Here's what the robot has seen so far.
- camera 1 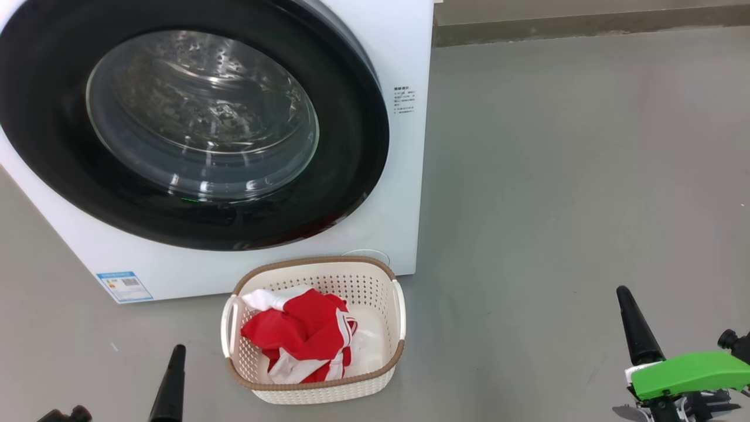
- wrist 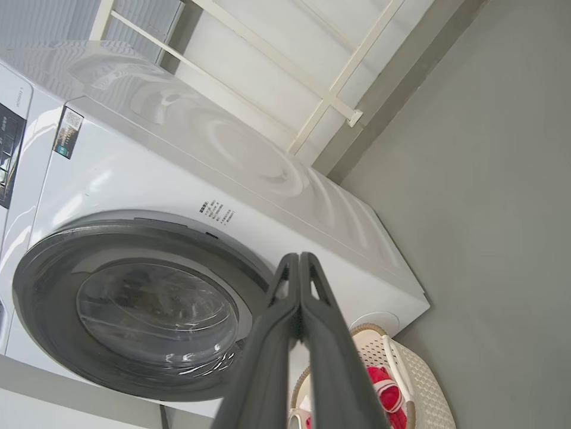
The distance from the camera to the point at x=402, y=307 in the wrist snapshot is 53.6cm.
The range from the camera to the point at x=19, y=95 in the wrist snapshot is 34.9cm.
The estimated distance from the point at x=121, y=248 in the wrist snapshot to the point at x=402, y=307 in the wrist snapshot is 48.4cm.
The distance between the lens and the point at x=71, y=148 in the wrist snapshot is 38.3cm.
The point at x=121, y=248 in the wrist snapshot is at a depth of 42.6cm.
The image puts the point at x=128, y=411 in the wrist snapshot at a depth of 136.7cm.
